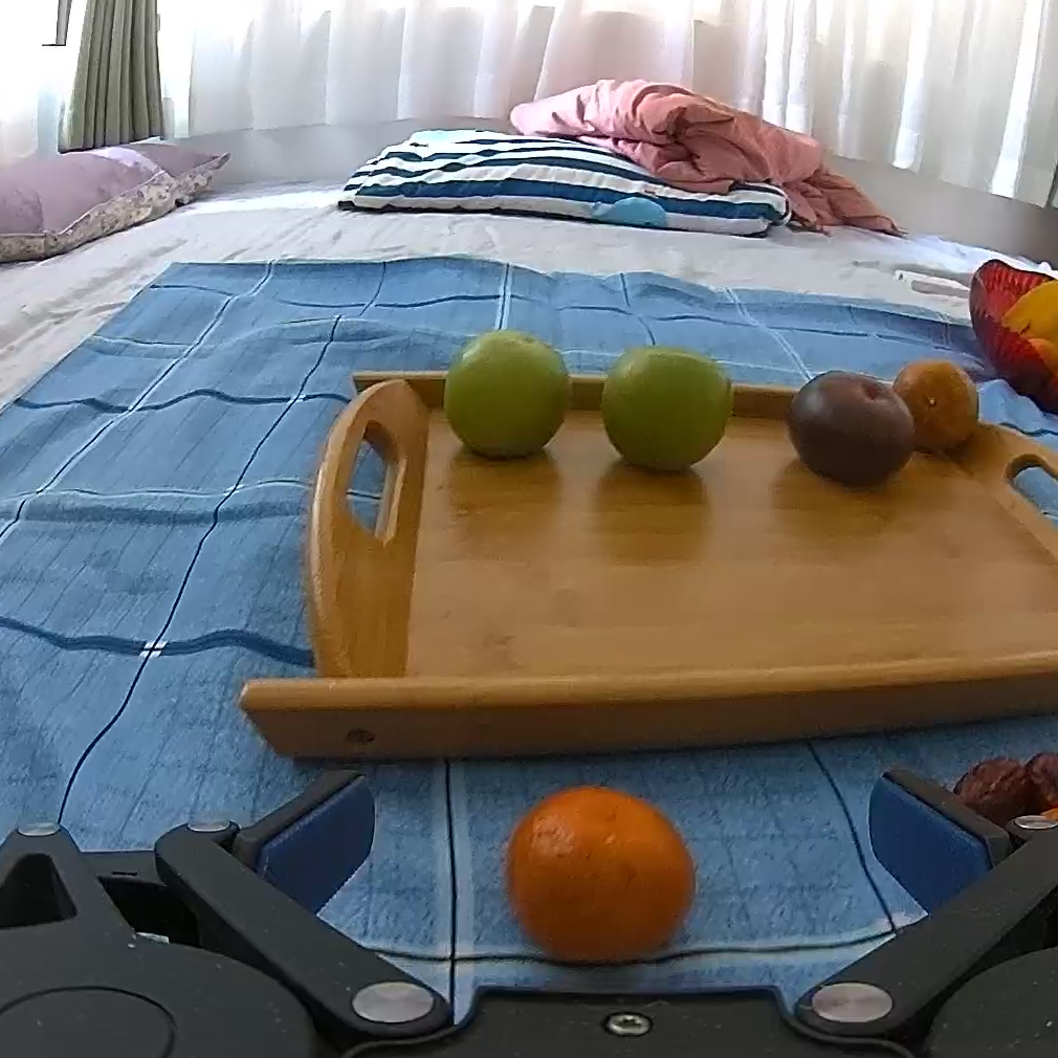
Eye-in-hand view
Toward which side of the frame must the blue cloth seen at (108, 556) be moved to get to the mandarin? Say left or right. right
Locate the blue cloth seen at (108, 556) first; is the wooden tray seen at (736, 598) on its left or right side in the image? right
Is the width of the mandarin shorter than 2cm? no
